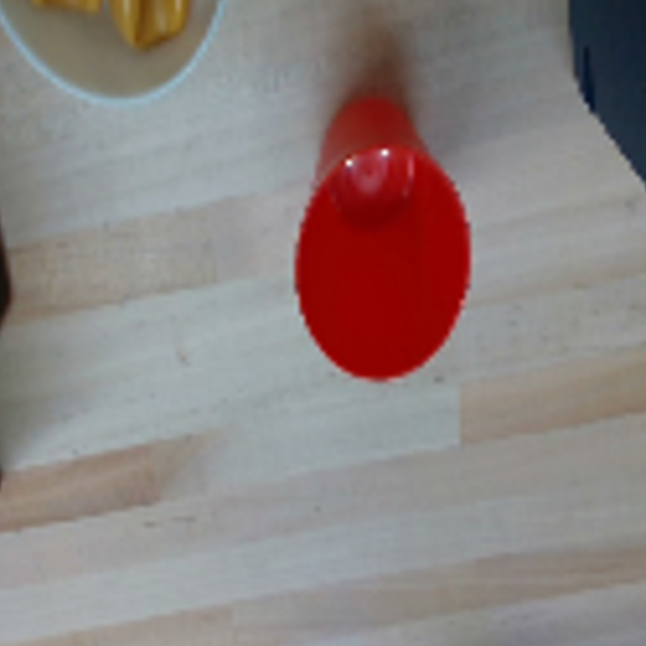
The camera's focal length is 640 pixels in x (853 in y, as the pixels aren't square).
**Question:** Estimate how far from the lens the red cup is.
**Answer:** Estimated at 34 centimetres.

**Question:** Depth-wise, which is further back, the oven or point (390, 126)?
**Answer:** I don't see any oven in this image.

